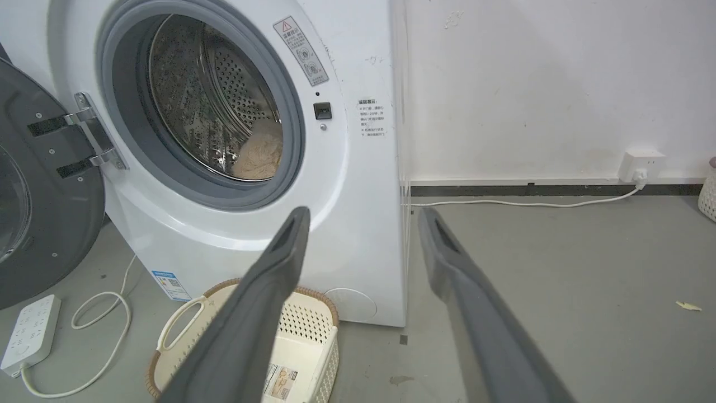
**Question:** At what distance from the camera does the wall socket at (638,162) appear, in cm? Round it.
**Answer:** 77

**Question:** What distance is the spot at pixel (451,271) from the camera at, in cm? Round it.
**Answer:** 8

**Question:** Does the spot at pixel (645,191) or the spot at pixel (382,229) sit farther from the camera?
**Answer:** spot at pixel (645,191)

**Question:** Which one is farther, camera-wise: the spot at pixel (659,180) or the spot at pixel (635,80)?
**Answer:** spot at pixel (659,180)

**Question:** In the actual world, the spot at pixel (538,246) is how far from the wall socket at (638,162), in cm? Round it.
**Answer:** 41

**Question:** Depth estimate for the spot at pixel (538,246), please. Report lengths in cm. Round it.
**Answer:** 74

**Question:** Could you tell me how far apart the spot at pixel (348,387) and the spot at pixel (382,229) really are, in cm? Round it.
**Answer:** 33

